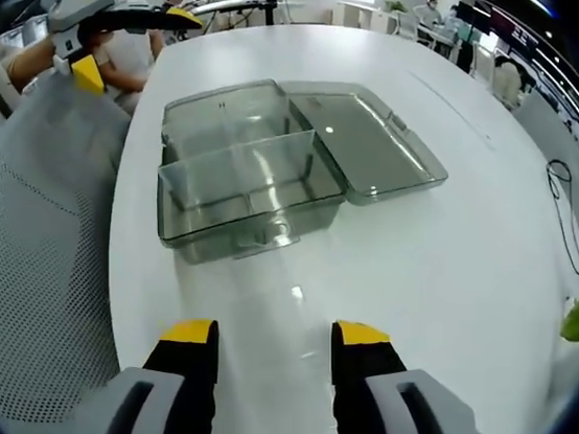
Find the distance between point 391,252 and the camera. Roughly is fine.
Roughly 16 cm.
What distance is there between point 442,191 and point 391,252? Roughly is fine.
Roughly 11 cm.
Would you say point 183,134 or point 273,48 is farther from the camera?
Point 273,48.
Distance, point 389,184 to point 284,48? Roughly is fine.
Roughly 43 cm.
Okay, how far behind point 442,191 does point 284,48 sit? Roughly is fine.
Roughly 20 cm.
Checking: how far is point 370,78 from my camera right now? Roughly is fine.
Roughly 32 cm.
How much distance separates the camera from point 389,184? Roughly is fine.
Roughly 15 cm.
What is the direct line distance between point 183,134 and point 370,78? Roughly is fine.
Roughly 33 cm.
